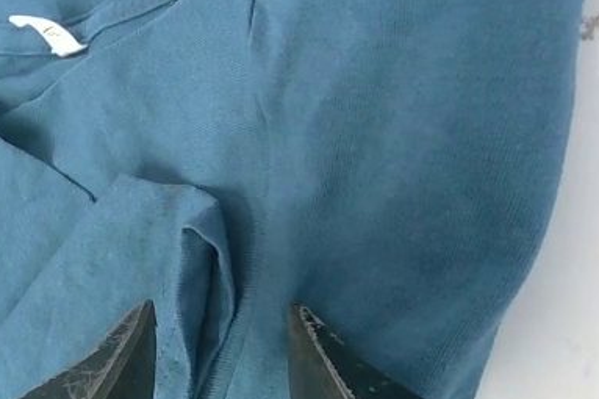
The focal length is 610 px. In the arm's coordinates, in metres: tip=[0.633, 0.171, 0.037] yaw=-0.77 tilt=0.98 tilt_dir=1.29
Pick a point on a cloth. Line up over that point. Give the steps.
Cloth: pixel (313, 105)
Going straight down, the gripper lands at: (223, 320)
Error right in the picture ≈ 0.026 m
Error up in the picture ≈ 0.050 m
Picture right, in the arm's axes = (cos(yaw), sin(yaw)) = (cos(-0.77), sin(-0.77)) = (0.718, -0.696)
Picture up, in the arm's axes = (-sin(yaw), cos(yaw)) = (0.696, 0.718)
Move = error right · picture right + error up · picture up = 0.026 · (0.718, -0.696) + 0.050 · (0.696, 0.718) = (0.053, 0.018) m
Target = tip + move = (0.633, 0.171) + (0.053, 0.018) = (0.686, 0.189) m
Length of the move = √(0.053² + 0.018²) = 0.056 m
Lined up before the move (within 0.02 m)? 0.056 ≥ 0.02, so no
